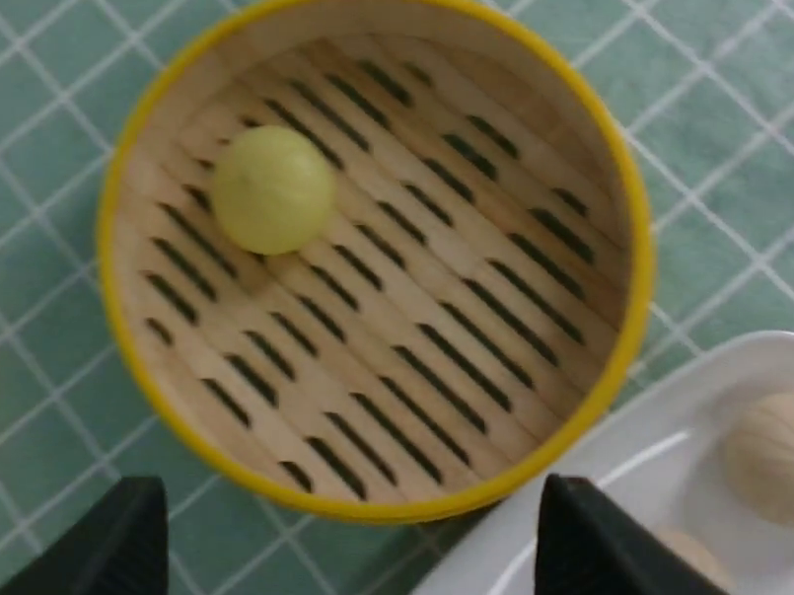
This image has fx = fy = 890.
**Question:** Check whether the width of the yellow bun seen at (273,188) is under 3.4 centimetres.
**Answer:** no

